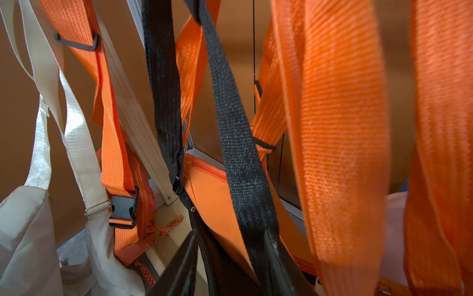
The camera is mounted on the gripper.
| the narrower orange strap seen at (71, 14) left-right relation to gripper | Left |
| gripper advance to level with the narrower orange strap seen at (71, 14) | 5.5 inches |
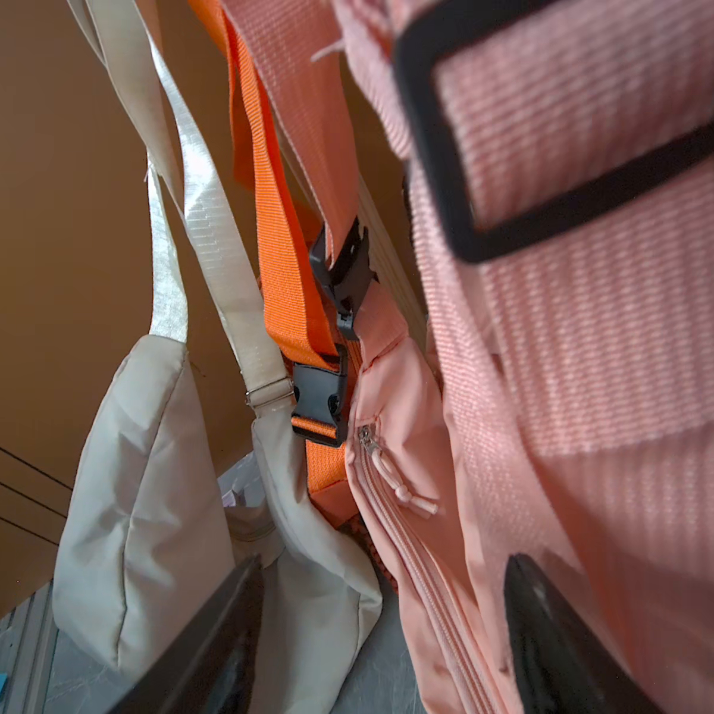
| the wide pink strap seen at (287, 31) left-right relation to gripper | Left |
| gripper advance to level with the wide pink strap seen at (287, 31) | 3.5 inches |
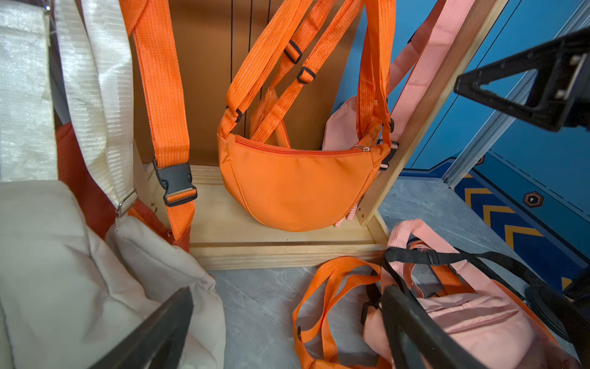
| the orange bag seen at (298, 190) left-right relation to gripper | Right |
| gripper advance to level with the orange strap seen at (146, 14) | 8.2 inches |
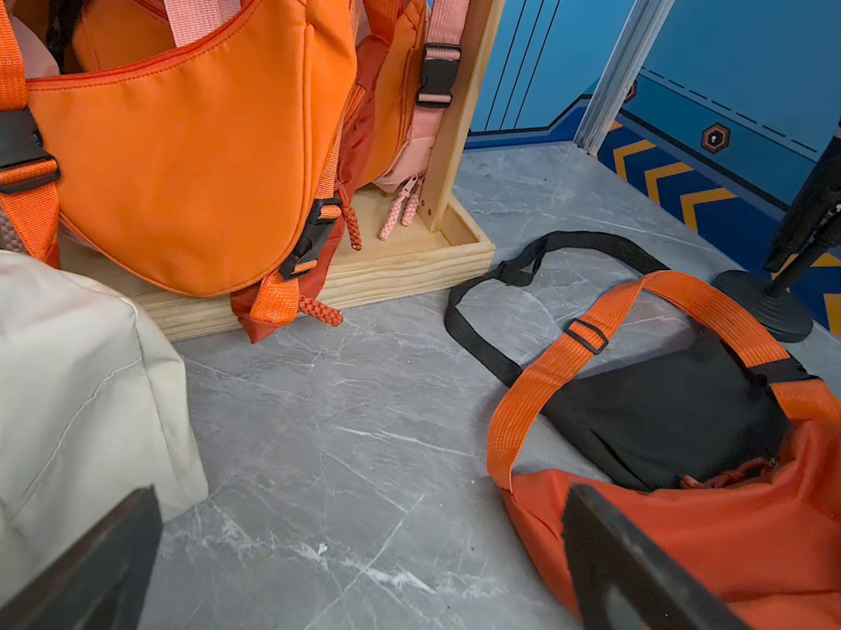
| the black buckle seen at (3, 135) left-right relation to gripper | Left |
| gripper advance to level with the orange crescent bag seen at (795, 541) | 5.5 inches |
